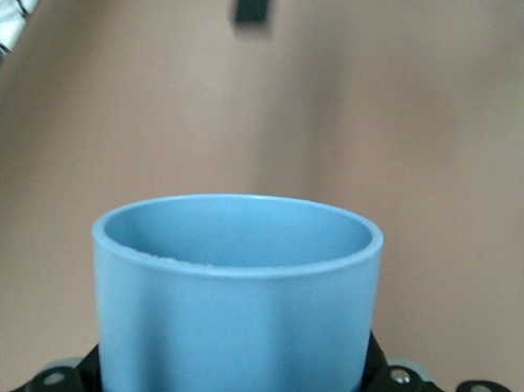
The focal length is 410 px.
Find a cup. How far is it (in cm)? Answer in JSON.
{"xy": [236, 299], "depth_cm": 8.1}
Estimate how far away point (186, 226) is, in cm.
13.8
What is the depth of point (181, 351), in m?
0.09
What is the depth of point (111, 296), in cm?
9.1
